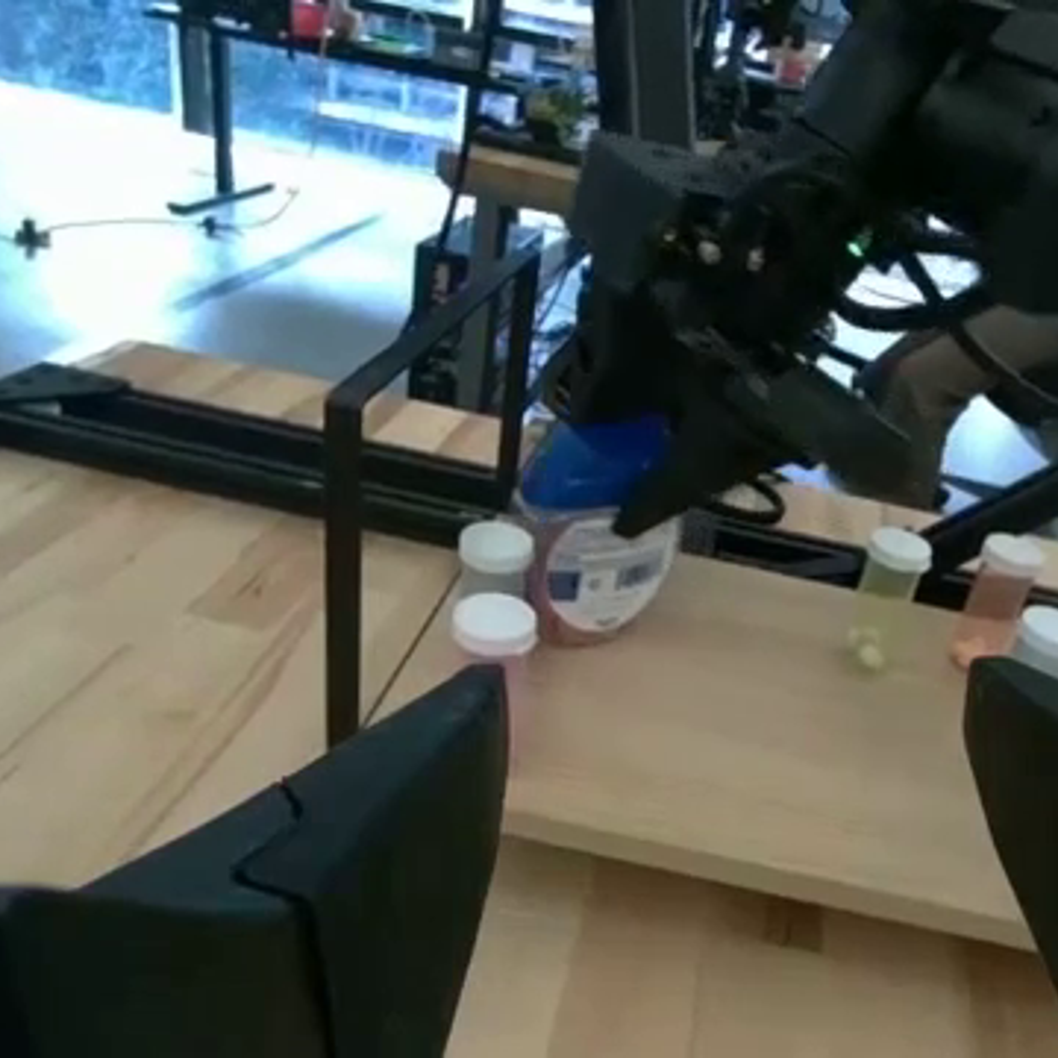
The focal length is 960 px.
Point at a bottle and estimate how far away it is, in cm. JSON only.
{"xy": [1009, 553], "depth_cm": 41.4}
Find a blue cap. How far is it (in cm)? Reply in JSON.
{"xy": [592, 459], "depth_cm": 36.3}
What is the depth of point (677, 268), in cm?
30.5
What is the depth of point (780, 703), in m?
0.391
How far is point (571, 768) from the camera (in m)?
0.338
